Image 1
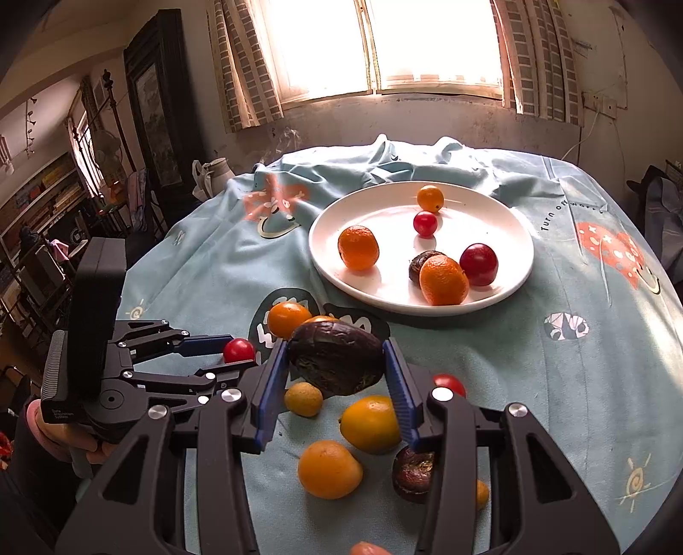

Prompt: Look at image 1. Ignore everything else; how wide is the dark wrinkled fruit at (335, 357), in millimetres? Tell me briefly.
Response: Approximately 41 mm.

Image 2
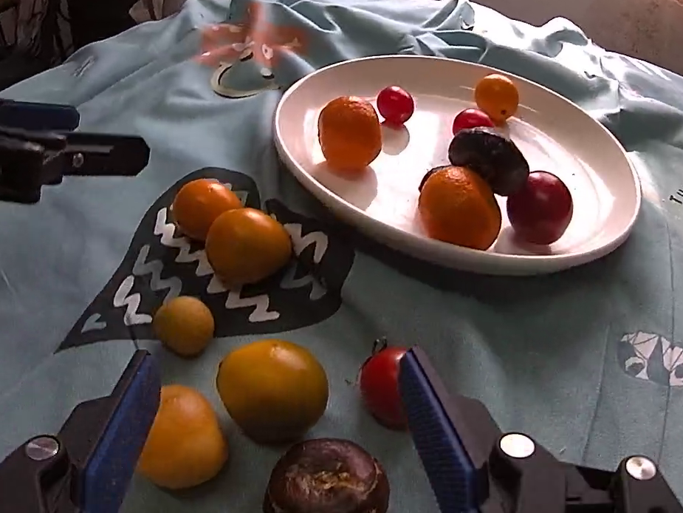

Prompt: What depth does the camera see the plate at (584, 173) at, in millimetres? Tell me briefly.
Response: Depth: 275 mm.

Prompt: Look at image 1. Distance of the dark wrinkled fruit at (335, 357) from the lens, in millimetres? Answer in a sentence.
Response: It's about 103 mm away.

